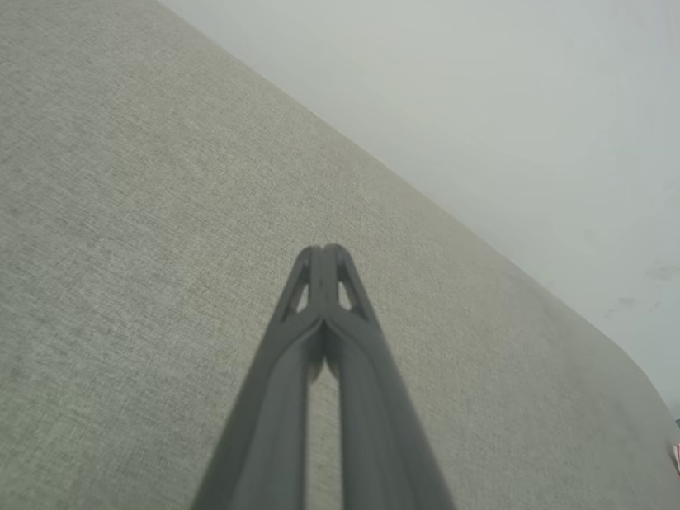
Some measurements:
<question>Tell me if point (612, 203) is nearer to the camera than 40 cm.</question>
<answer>no</answer>
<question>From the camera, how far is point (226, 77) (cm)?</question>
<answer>35.9 cm</answer>
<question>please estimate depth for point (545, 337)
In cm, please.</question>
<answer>43.1 cm</answer>
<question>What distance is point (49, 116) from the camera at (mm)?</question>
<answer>210 mm</answer>
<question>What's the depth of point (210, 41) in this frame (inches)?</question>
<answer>15.4 in</answer>
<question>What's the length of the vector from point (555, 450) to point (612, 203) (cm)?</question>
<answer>53.0 cm</answer>
